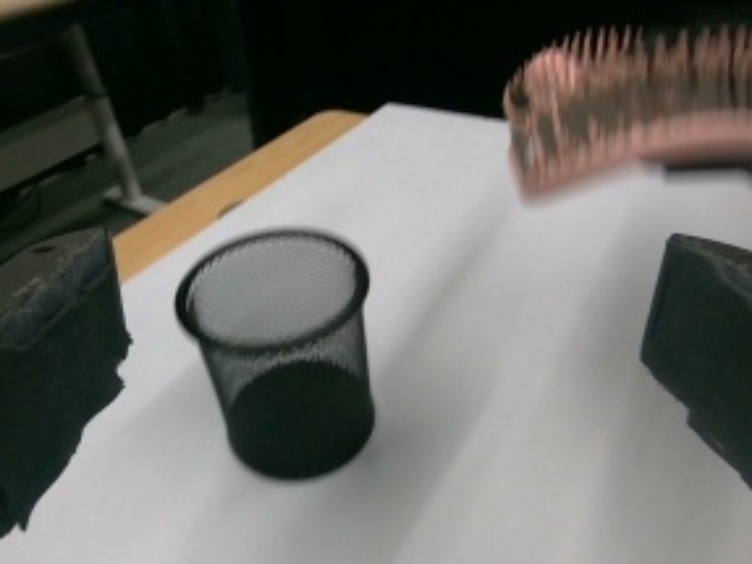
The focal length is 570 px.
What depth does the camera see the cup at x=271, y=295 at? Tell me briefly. Depth: 30.8 cm.
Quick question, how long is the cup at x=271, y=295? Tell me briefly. Best guess, 12.7 cm.
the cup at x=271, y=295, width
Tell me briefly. Around 7.3 cm, I'd say.
